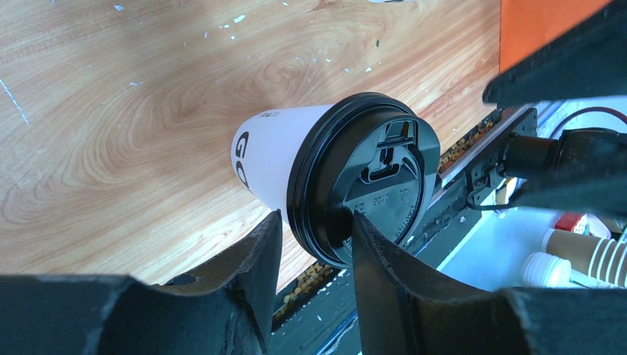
the black lid at (364, 169) forward offset from the jaw tips along the approach axis (centimeters): 1.2
the black lid at (364, 169) lateral side vs the fingertips: right
